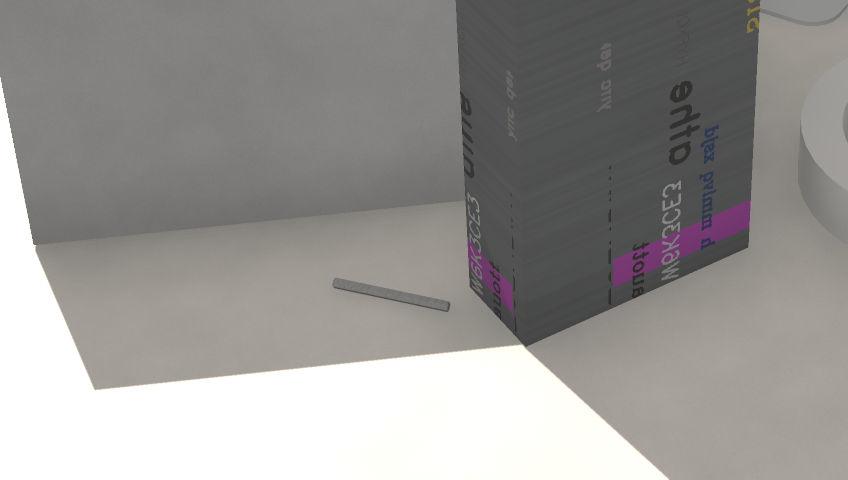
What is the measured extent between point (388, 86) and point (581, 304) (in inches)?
4.01

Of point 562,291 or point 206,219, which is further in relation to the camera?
point 206,219

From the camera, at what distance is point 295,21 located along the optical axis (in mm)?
856

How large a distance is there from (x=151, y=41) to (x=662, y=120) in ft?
0.57

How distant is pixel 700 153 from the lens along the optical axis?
0.85 metres

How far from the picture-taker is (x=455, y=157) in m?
0.90

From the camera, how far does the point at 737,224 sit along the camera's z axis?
880mm

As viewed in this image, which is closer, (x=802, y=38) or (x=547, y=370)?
(x=547, y=370)

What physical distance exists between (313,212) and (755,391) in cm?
17.8

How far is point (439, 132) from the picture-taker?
2.933 ft

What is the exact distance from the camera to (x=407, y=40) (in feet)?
2.84

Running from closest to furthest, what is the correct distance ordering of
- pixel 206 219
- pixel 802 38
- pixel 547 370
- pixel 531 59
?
1. pixel 531 59
2. pixel 547 370
3. pixel 206 219
4. pixel 802 38

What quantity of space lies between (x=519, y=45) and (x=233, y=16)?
0.12 m

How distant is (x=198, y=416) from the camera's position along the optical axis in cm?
84.1

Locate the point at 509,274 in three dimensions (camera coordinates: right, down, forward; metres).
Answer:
(0.029, 0.012, 0.846)

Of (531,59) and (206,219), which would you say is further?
(206,219)

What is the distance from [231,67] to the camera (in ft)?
2.84

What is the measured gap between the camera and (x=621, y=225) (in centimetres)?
84.8

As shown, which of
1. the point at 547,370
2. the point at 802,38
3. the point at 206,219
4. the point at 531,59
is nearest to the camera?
the point at 531,59

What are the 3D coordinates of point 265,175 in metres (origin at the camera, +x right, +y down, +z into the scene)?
(-0.056, -0.023, 0.899)

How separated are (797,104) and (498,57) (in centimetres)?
20.1

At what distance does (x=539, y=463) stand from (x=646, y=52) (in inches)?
5.39

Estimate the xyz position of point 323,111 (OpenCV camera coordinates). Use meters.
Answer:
(-0.035, -0.045, 0.883)
